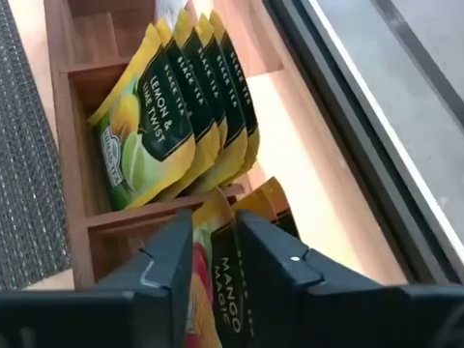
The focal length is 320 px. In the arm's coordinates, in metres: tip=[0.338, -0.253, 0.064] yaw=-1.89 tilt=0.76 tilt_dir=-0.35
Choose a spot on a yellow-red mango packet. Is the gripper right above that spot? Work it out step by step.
Yellow-red mango packet: pixel (215, 275)
Spot straight below the gripper: (220, 227)
Error right in the picture ≈ -0.002 m
Error up in the picture ≈ -0.016 m
Picture right, in the arm's axes = (cos(yaw), sin(yaw)) = (cos(-1.89), sin(-1.89)) = (-0.314, -0.949)
Picture up, in the arm's axes = (-sin(yaw), cos(yaw)) = (0.949, -0.314)
Move = error right · picture right + error up · picture up = -0.002 · (-0.314, -0.949) + (-0.016) · (0.949, -0.314) = (-0.015, 0.007) m
Target = tip + move = (0.338, -0.253) + (-0.015, 0.007) = (0.323, -0.246) m
Length of the move = √((-0.015)² + 0.007²) = 0.017 m
Lined up (within 0.02 m)? 0.017 < 0.02, so yes
